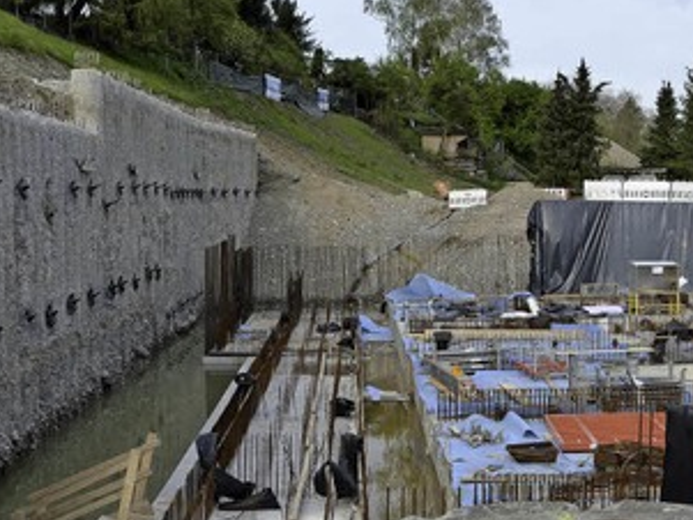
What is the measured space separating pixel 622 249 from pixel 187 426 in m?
18.9

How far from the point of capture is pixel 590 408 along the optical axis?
1667cm

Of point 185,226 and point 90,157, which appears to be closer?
point 90,157

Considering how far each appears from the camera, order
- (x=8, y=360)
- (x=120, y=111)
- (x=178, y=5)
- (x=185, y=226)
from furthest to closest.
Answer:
(x=178, y=5)
(x=185, y=226)
(x=120, y=111)
(x=8, y=360)

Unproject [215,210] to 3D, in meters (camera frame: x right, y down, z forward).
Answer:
(-4.12, -1.55, 36.55)

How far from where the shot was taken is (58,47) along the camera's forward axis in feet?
131

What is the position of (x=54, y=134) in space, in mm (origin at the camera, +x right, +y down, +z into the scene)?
(-4977, -2134, 20127)

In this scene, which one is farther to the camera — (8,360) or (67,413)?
(67,413)

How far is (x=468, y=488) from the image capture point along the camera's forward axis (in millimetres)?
12443

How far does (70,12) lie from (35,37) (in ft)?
37.7

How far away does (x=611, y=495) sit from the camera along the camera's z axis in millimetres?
11873

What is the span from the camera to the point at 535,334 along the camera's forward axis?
23.9 metres

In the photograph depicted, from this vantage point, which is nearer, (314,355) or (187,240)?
(314,355)

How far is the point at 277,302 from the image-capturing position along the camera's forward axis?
37.6 m

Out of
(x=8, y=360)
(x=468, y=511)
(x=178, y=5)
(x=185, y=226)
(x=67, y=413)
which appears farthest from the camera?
(x=178, y=5)

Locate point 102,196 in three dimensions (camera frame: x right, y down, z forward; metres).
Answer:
(-4.88, -1.26, 23.48)

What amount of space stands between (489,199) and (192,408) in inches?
928

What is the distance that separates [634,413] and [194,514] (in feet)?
22.5

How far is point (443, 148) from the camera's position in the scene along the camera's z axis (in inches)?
2726

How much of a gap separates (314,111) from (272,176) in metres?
19.4

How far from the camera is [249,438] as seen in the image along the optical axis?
17.7 m

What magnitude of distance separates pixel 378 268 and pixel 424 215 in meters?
4.66

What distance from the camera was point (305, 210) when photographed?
42918 millimetres
